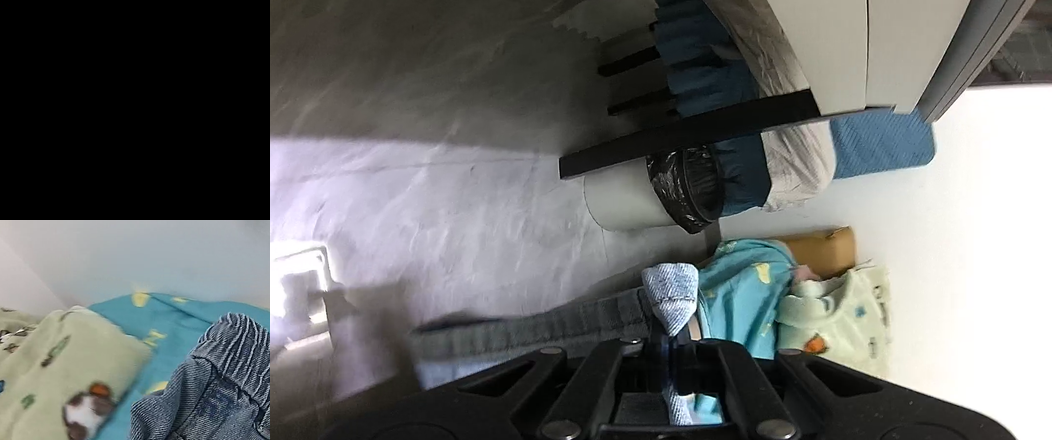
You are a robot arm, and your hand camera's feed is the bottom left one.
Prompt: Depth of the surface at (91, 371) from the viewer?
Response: About 48.3 cm.

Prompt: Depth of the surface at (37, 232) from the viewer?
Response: About 85.3 cm.

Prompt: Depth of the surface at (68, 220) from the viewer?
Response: About 70.2 cm.

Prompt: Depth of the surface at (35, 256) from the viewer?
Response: About 101.5 cm.

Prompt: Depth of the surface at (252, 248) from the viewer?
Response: About 43.1 cm.

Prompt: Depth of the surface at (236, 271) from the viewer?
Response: About 49.5 cm.

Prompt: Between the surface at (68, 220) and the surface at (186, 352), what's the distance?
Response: About 44.5 cm.

